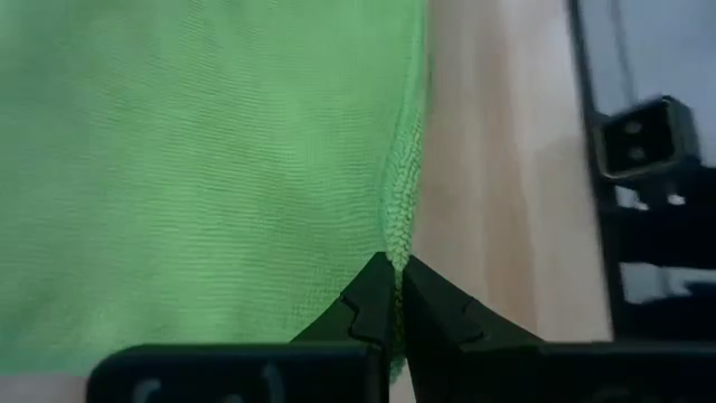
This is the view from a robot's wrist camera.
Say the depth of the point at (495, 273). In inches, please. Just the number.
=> 7.8
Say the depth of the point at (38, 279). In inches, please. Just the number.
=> 4.8
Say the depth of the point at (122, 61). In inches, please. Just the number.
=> 5.9
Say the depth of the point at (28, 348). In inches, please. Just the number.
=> 4.6
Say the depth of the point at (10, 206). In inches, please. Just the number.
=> 4.9
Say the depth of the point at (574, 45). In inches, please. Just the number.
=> 11.1
